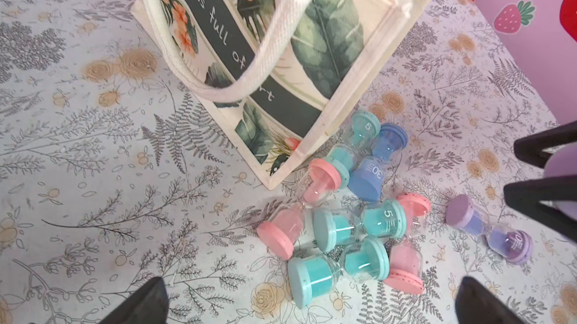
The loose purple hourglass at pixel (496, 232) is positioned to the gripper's right.
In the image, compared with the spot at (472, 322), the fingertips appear higher.
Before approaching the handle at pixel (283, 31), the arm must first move 2.0 cm left and 5.2 cm up.
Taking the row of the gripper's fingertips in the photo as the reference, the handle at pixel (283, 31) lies above it.
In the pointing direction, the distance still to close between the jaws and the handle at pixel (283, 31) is 12.2 cm.
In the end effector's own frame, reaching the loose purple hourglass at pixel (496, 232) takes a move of 23.8 cm right, 20.9 cm down and 22.1 cm forward.
